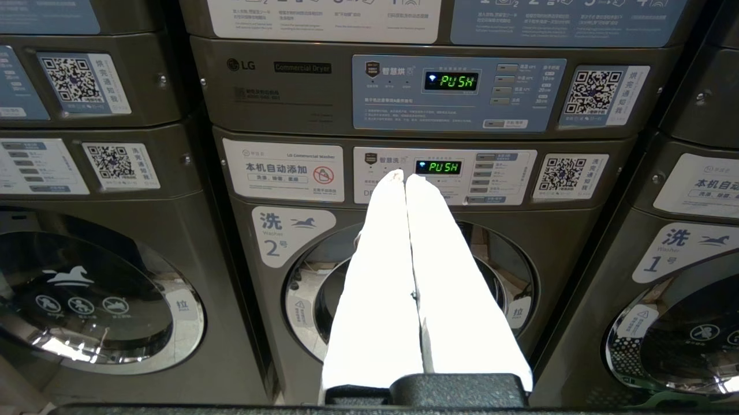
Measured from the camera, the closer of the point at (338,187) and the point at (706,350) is the point at (338,187).
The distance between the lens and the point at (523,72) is 494 mm.
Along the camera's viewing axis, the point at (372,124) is 540 mm out.
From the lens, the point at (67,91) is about 533 mm away.
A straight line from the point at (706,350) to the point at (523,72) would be 800 mm long.
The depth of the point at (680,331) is 793 mm.
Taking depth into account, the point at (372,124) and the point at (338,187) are 121 mm apart.
